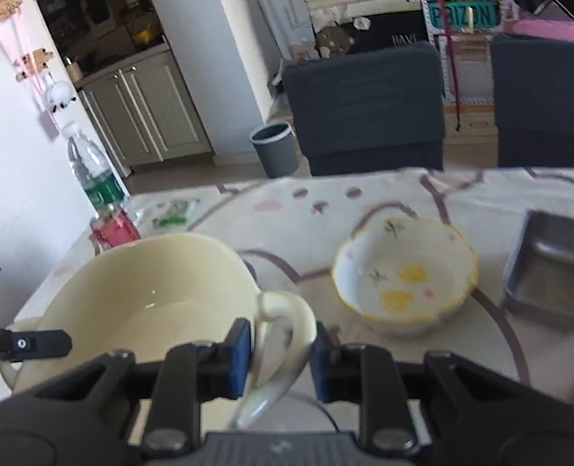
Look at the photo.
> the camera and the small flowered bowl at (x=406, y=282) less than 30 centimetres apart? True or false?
false
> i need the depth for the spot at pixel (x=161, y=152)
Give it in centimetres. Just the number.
276.2
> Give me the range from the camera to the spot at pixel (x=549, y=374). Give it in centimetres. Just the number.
27.2
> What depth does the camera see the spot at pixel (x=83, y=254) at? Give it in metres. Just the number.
0.665
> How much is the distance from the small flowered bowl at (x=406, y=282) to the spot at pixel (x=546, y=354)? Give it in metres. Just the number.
0.174
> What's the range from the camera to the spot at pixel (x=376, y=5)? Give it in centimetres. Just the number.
169.9
